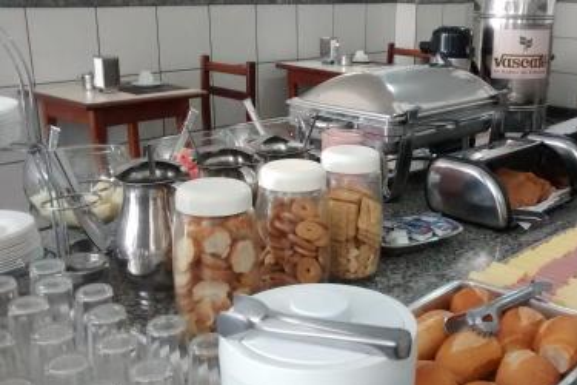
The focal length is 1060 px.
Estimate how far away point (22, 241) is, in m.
1.836
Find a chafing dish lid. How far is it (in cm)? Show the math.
Location: (399, 91)
Opposite edges: (290, 100), (497, 91)
Apparent span = sqrt((497 - 290)^2 + (100 - 91)^2) = 207 px
Actual span ≈ 46.8 cm
Depth = focal length * actual span / apparent span = 1060 * 46.8 / 207 = 239.7 cm
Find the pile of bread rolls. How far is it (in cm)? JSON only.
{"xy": [496, 361], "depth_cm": 163.2}
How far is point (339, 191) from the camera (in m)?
1.888
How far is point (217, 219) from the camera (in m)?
1.662
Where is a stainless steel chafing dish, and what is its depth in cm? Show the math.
Location: (403, 111)
Opposite edges: (290, 110), (503, 113)
Apparent span = sqrt((503 - 290)^2 + (113 - 110)^2) = 213 px
Actual span ≈ 47.9 cm
Depth = focal length * actual span / apparent span = 1060 * 47.9 / 213 = 238.4 cm
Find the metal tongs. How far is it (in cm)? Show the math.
Location: (311, 328)
Opposite edges: (219, 314), (410, 345)
Apparent span = sqrt((410 - 219)^2 + (345 - 314)^2) = 193 px
Actual span ≈ 24.3 cm
Depth = focal length * actual span / apparent span = 1060 * 24.3 / 193 = 133.5 cm
